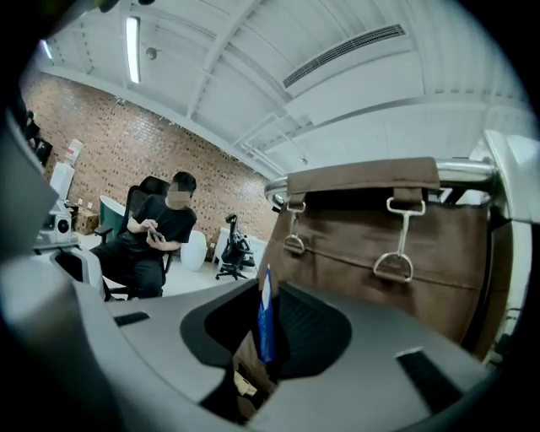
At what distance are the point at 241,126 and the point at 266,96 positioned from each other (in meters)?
0.892

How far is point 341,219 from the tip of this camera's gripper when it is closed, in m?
0.095

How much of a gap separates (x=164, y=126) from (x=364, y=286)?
333.2 cm

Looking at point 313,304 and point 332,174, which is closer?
point 313,304

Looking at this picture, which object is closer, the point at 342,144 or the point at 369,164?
the point at 369,164

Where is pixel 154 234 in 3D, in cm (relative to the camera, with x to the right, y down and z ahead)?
(-63.9, 10.8, 57.0)

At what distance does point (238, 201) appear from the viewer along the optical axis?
9.848ft

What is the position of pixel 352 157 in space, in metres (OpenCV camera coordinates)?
(1.781, -1.227, 2.289)

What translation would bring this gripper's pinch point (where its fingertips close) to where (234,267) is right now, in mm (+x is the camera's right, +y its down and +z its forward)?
(-609, 896, 2031)

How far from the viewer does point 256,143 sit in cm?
268.1

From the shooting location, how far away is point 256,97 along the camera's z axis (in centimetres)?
161.1

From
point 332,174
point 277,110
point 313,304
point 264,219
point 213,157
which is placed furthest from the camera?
point 264,219

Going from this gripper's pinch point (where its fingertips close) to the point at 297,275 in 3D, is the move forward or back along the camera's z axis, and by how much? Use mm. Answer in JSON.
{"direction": "forward", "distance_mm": 35}

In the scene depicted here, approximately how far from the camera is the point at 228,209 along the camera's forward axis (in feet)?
9.358

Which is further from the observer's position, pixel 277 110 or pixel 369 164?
pixel 277 110

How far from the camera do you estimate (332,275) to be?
0.362 feet

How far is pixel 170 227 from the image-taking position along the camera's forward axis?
0.809 meters

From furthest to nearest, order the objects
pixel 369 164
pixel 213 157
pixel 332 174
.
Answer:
1. pixel 213 157
2. pixel 332 174
3. pixel 369 164

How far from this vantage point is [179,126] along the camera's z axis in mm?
1994

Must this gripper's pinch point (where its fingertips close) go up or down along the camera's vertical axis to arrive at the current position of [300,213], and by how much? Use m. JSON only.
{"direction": "up", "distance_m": 0.054}

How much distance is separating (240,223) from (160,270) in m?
2.388

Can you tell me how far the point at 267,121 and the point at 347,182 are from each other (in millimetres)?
2333

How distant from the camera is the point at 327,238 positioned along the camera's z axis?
125 mm

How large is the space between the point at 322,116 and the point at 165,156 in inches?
108.81

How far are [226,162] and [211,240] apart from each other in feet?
5.947

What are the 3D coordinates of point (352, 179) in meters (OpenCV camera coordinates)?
(0.075, -0.032, 0.100)

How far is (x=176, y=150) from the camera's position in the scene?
205.1 centimetres
